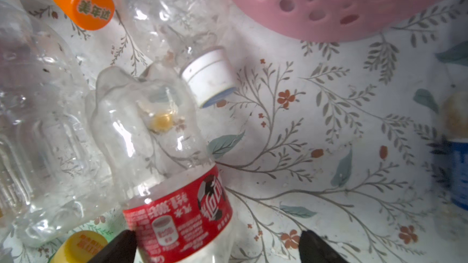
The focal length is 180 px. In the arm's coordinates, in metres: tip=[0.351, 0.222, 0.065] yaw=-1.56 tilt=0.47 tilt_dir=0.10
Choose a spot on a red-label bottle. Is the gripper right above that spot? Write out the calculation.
Red-label bottle: pixel (182, 214)
Spot straight below the gripper: (216, 240)
Offset right in the image ≈ -0.017 m
Offset up in the image ≈ 0.015 m
Image right, in the arm's axes = (cos(yaw), sin(yaw)) = (cos(-1.56), sin(-1.56)) = (0.011, -1.000)
Image up, in the arm's axes = (-sin(yaw), cos(yaw)) = (1.000, 0.011)
Move = offset right × image right + offset up × image up = -0.017 × (0.011, -1.000) + 0.015 × (1.000, 0.011) = (0.015, 0.017) m
Target = tip + move = (0.351, 0.222) + (0.015, 0.017) = (0.366, 0.239) m
Distance to move = √(0.015² + 0.017²) = 0.023 m
Lined up (within 0.02 m)? 0.023 ≥ 0.02, so no
